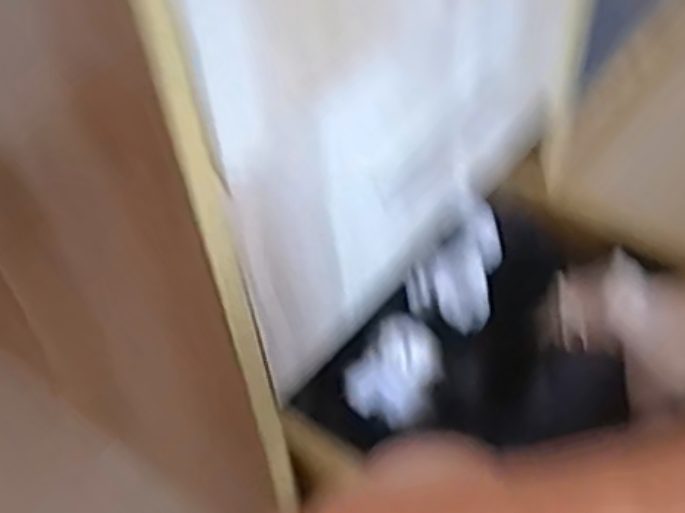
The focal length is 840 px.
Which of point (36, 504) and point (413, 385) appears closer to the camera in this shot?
point (413, 385)

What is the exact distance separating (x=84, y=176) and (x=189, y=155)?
1.071 ft

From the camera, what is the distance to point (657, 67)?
1041 mm

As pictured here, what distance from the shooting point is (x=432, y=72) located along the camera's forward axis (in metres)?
0.514

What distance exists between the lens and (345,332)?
0.577 m

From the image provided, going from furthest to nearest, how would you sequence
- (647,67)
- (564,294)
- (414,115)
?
1. (647,67)
2. (564,294)
3. (414,115)

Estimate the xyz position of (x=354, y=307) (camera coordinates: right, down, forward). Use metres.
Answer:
(0.008, 0.035, 0.575)

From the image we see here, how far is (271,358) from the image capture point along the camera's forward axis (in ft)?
1.696

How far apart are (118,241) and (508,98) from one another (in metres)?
0.348

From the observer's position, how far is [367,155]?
19.82 inches

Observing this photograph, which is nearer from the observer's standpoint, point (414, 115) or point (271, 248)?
point (271, 248)

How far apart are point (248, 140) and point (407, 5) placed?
12.0 centimetres

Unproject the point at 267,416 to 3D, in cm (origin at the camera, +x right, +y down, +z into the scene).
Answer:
(-4.7, 9.9, 52.4)

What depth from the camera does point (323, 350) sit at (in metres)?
0.569

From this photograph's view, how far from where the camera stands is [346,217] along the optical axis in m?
0.520

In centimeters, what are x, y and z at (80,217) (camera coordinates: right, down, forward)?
(-21.7, -3.2, 69.9)

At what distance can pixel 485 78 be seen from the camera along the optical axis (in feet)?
1.894

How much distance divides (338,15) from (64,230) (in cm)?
38.5

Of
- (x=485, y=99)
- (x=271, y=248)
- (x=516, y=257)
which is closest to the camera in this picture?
(x=271, y=248)

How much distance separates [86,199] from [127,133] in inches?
2.71

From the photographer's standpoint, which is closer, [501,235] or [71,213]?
[71,213]

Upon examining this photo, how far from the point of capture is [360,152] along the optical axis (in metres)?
0.497

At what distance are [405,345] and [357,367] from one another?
0.040m
